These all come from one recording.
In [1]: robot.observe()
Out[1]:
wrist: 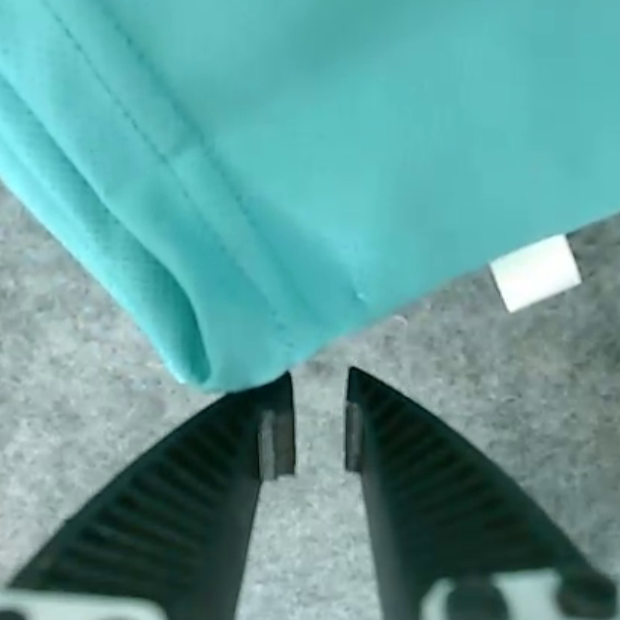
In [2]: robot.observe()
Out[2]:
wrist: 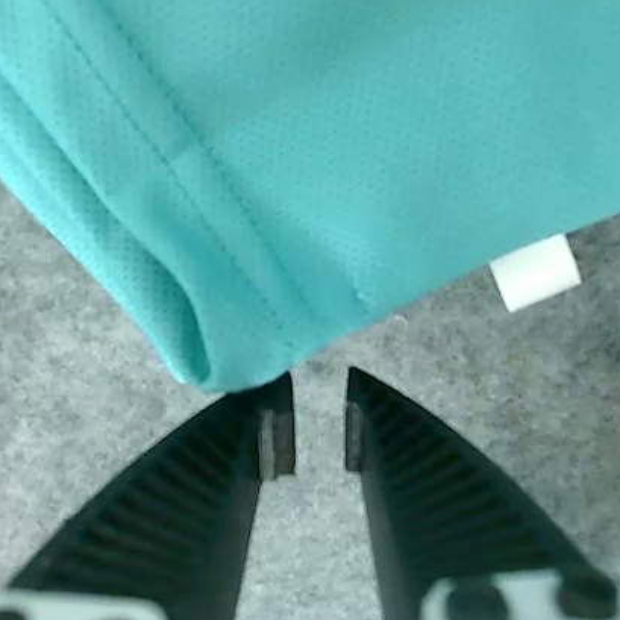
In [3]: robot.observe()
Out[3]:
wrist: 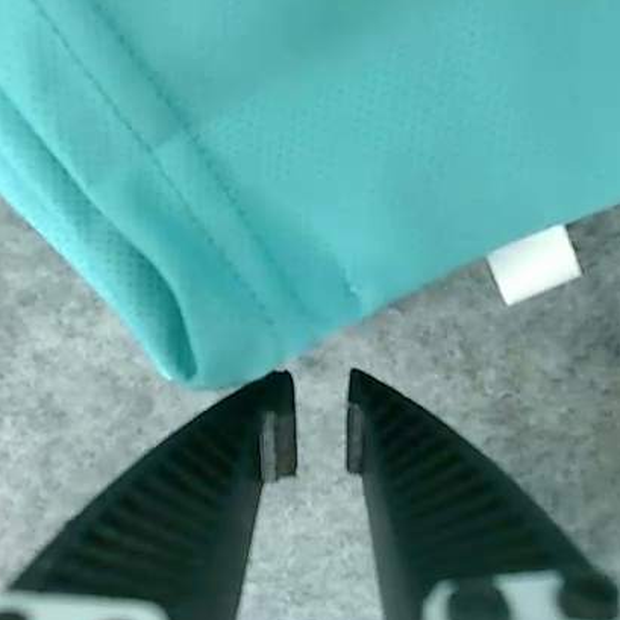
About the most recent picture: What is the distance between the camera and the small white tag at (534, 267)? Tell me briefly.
Somewhere near 12.6 centimetres.
